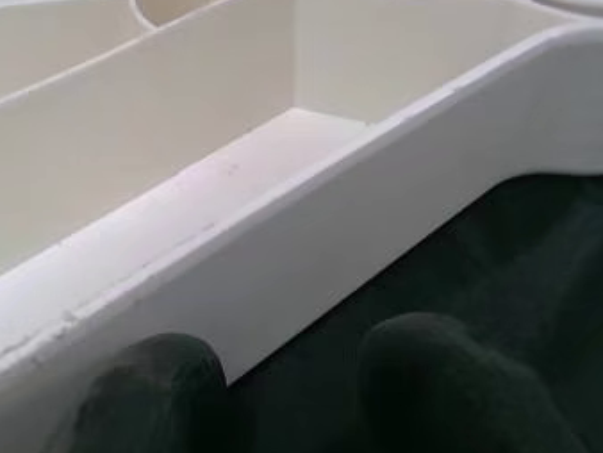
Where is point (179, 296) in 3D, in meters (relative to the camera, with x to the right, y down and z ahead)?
(-0.016, 0.009, 0.091)

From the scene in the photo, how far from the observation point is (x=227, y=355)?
0.108 metres

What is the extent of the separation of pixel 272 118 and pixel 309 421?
84mm

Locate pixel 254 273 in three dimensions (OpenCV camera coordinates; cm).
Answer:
(-0.7, 0.7, 10.1)

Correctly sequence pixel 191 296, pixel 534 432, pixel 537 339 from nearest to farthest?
1. pixel 534 432
2. pixel 191 296
3. pixel 537 339

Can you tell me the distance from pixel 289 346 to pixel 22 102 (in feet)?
0.217

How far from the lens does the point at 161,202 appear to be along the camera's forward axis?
0.513 ft

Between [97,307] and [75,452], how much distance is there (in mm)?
23

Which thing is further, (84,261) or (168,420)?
(84,261)

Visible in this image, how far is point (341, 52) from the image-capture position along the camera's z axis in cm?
16.8

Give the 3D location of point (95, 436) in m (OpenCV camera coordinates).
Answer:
(-0.019, 0.020, 0.065)

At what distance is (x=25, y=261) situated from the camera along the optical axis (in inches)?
5.58

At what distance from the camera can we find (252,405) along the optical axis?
0.115m

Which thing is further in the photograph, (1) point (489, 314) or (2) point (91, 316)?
(1) point (489, 314)

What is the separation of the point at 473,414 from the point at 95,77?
0.098m

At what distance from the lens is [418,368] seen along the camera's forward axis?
0.269ft

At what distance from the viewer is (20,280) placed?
5.40 inches

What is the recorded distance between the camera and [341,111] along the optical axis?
17.7 centimetres

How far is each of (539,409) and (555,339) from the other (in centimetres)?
6.3

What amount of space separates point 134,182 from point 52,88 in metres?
0.029

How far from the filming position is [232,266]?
0.315ft

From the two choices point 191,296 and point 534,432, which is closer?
point 534,432

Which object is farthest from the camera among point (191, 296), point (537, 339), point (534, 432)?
point (537, 339)
